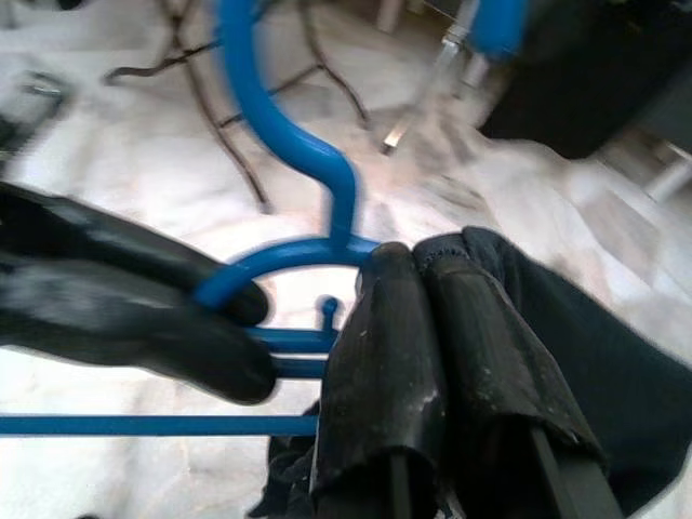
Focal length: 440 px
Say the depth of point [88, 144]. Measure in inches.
~39 in
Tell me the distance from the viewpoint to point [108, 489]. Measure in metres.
~0.72 m
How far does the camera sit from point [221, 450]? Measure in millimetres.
~777 mm
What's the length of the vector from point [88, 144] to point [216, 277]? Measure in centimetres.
~107 cm
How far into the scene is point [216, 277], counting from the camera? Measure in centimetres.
~12 cm
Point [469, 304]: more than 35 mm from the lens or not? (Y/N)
Y
